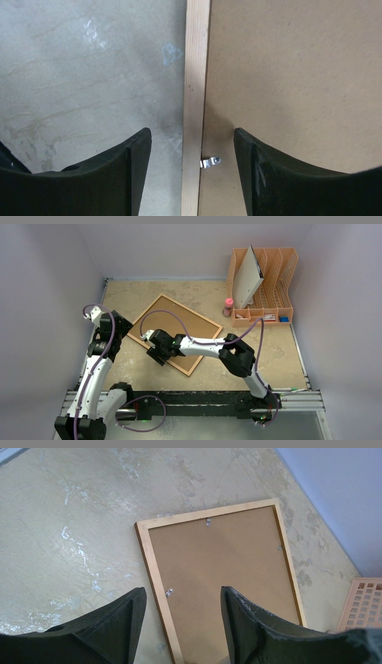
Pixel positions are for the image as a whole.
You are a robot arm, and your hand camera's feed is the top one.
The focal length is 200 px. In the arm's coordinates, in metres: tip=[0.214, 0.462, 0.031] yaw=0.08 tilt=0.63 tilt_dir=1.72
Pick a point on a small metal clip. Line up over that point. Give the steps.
Small metal clip: pixel (211, 162)
Going straight down, the gripper lands at: (192, 130)
Gap right in the image ~ 0.014 m
Gap up in the image ~ -0.032 m
Image right, in the arm's axes = (cos(yaw), sin(yaw)) = (cos(0.08), sin(0.08)) = (0.997, 0.080)
Image up, in the arm's axes = (-sin(yaw), cos(yaw)) = (-0.080, 0.997)
Move = gap right * image right + gap up * image up = 0.014 * (0.997, 0.080) + (-0.032) * (-0.080, 0.997) = (0.017, -0.031) m
Goal = tip + move = (0.214, 0.462) + (0.017, -0.031) = (0.231, 0.431) m
Distance to move = sqrt(0.017**2 + (-0.031)**2) = 0.035 m
Lined up before the move (within 0.02 m)? 0.035 >= 0.02, so no
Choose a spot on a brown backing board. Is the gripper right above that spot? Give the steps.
Brown backing board: pixel (292, 81)
Going straight down, the gripper lands at: (192, 130)
Gap right in the image ~ 0.075 m
Gap up in the image ~ 0.037 m
Image right, in the arm's axes = (cos(yaw), sin(yaw)) = (cos(0.08), sin(0.08)) = (0.997, 0.080)
Image up, in the arm's axes = (-sin(yaw), cos(yaw)) = (-0.080, 0.997)
Move = gap right * image right + gap up * image up = 0.075 * (0.997, 0.080) + 0.037 * (-0.080, 0.997) = (0.072, 0.043) m
Goal = tip + move = (0.214, 0.462) + (0.072, 0.043) = (0.286, 0.505) m
Distance to move = sqrt(0.072**2 + 0.043**2) = 0.084 m
Lined up (within 0.02 m)? 0.084 >= 0.02, so no
